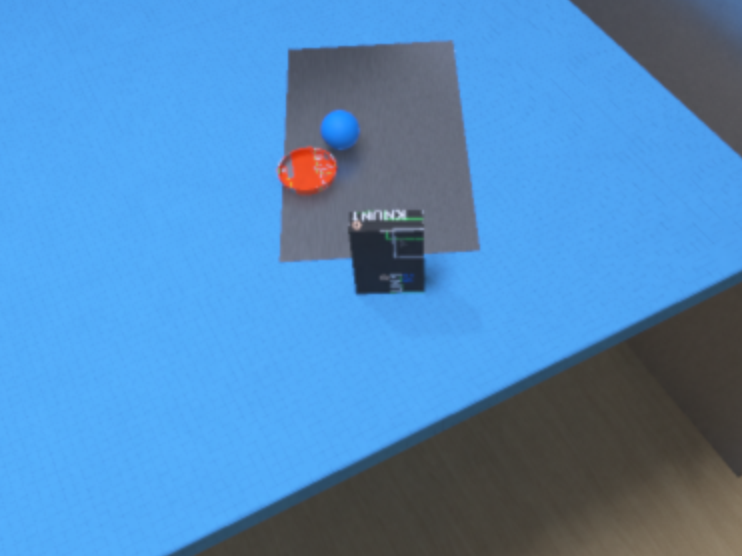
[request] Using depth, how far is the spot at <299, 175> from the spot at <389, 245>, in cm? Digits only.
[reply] 23.1
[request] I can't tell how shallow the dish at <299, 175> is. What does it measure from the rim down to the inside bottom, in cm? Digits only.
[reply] 1.0
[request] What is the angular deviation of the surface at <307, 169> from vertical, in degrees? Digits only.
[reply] 90
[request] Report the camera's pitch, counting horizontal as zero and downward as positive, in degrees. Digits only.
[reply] 52
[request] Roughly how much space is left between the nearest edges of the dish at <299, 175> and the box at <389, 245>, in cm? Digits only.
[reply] 13.4
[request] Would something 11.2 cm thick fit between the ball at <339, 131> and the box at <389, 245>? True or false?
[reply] True.
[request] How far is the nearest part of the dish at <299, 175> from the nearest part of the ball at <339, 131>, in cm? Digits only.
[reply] 0.9
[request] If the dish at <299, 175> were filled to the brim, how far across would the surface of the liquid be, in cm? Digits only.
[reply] 6.9
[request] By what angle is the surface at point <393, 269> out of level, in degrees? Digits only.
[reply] 90
